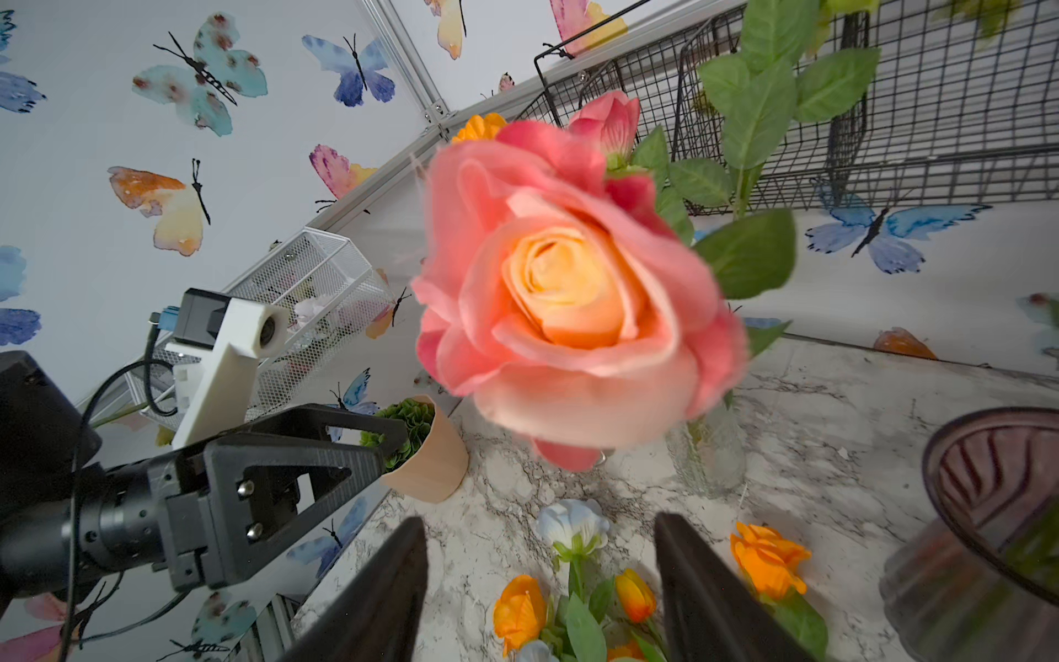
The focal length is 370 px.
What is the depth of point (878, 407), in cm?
42.1
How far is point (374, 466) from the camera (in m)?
0.195
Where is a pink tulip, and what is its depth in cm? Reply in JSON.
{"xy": [604, 122], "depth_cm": 31.7}
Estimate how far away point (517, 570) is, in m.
0.477
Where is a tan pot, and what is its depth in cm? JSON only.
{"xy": [428, 476], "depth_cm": 53.9}
